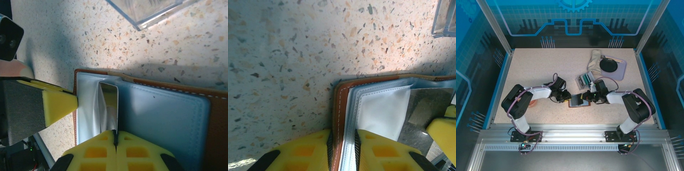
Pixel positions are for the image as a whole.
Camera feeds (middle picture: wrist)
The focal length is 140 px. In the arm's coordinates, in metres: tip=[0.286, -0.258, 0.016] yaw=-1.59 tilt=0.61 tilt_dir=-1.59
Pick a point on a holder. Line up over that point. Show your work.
Holder: at (352, 103)
Going straight down, the gripper lands at: (343, 136)
Gap right in the image ≈ 0.004 m
Gap up in the image ≈ 0.026 m
Image right, in the arm's axes = (cos(yaw), sin(yaw)) = (cos(-1.59), sin(-1.59)) = (-0.019, -1.000)
Image up, in the arm's axes = (-sin(yaw), cos(yaw)) = (1.000, -0.019)
Move = gap right × image right + gap up × image up = 0.004 × (-0.019, -1.000) + 0.026 × (1.000, -0.019) = (0.026, -0.004) m
Goal = tip + move = (0.286, -0.258) + (0.026, -0.004) = (0.312, -0.262) m
Length of the move = √(0.026² + (-0.004)²) = 0.026 m
Lined up before moving (within 0.02 m)? 0.026 ≥ 0.02, so no
